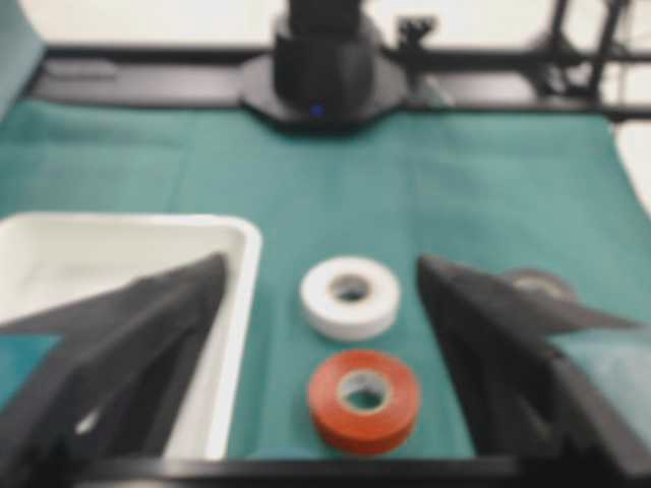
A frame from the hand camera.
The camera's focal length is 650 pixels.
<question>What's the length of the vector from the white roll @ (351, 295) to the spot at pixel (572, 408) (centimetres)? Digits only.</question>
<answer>43.3</answer>
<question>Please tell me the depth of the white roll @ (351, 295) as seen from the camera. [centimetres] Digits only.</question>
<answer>52.3</answer>
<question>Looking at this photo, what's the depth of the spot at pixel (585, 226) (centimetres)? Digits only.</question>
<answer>60.8</answer>
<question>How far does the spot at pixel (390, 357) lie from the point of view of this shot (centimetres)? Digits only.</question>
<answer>45.5</answer>
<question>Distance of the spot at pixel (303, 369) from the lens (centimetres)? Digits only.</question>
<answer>46.9</answer>
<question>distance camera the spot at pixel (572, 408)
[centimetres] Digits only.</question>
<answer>9.1</answer>
